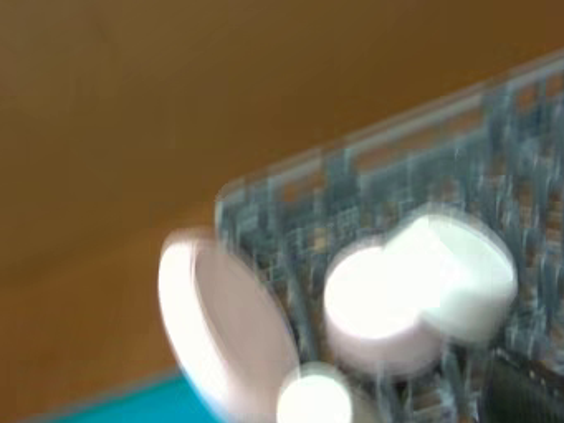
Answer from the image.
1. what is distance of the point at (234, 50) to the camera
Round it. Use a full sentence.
The photo places the point at (234, 50) at a depth of 67 cm.
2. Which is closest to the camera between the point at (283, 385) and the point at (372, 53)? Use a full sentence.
In this photo, of the point at (283, 385) and the point at (372, 53), the one closer to the camera is the point at (283, 385).
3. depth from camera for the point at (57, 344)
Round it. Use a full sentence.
The photo places the point at (57, 344) at a depth of 71 cm.
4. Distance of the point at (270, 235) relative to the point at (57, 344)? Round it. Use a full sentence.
Measured in 3D, the distance from the point at (57, 344) to the point at (270, 235) is 33 cm.
